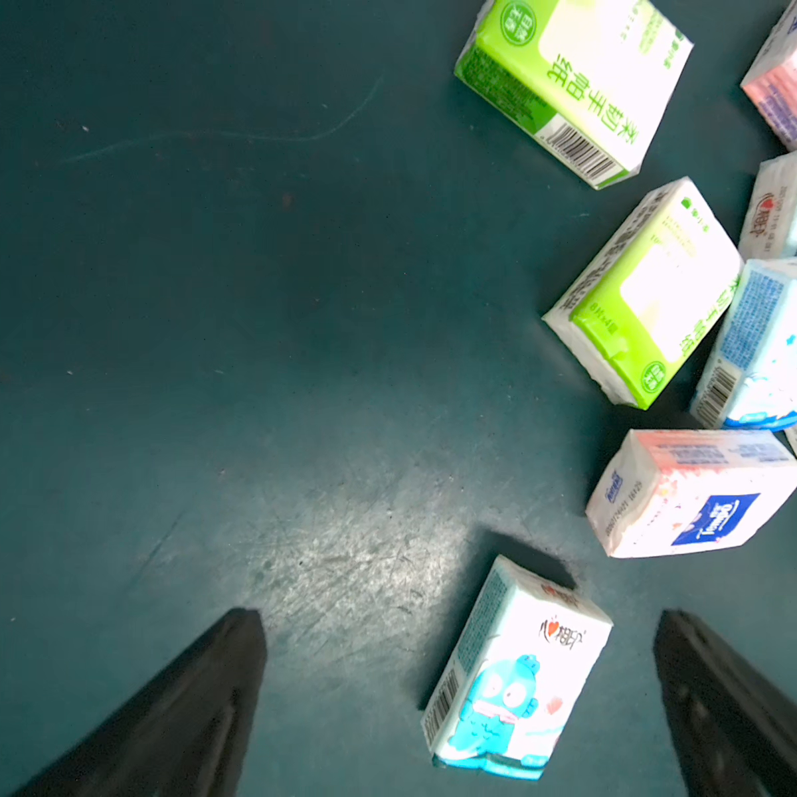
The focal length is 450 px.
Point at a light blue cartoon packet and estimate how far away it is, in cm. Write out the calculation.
Pixel: (532, 640)
Endpoints: (452, 652), (571, 708)
Size in pixels = √((571 − 452)² + (708 − 652)²) = 132 px
True size ≈ 5.3 cm
Distance = focal length × true size ÷ size in pixels = 450 × 5.3 ÷ 132 = 18.1 cm
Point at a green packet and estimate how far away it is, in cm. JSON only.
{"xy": [576, 64], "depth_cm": 15.2}
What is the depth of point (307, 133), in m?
0.154
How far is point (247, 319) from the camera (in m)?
0.155
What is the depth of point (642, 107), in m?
0.160
